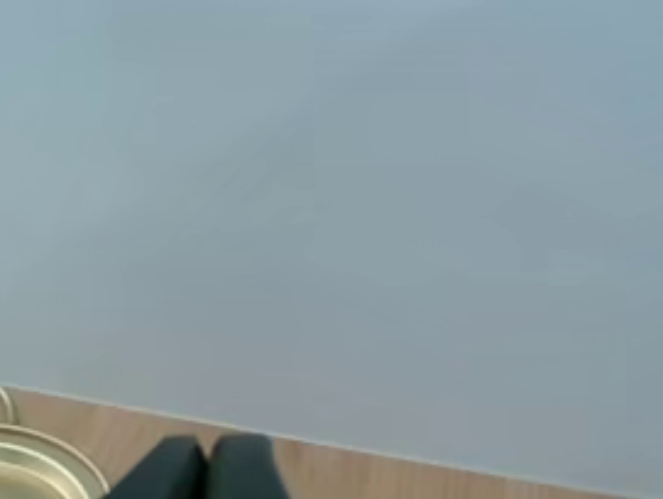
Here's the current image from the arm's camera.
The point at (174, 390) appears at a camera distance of 61.3 cm.
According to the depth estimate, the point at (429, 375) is 56.4 cm from the camera.
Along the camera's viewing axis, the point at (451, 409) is 57.3 cm out.
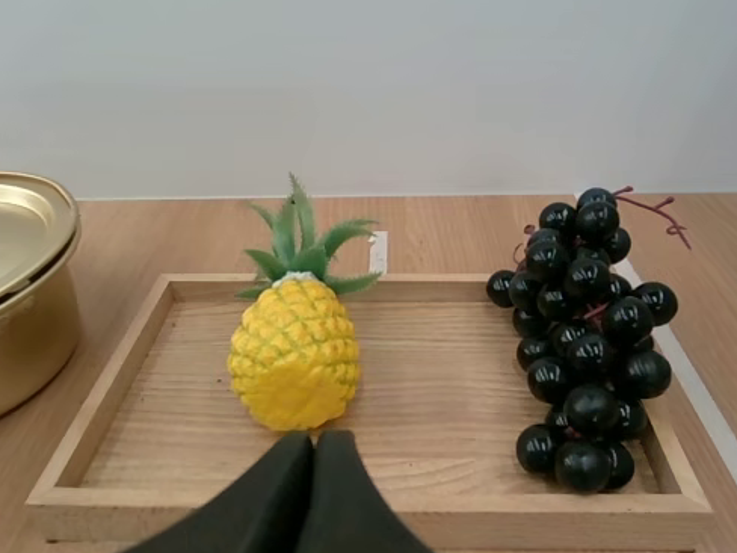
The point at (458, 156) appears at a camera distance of 46.5 cm.
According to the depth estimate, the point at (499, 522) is 21.7 cm from the camera.
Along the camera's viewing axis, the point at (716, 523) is 23.0 cm out.
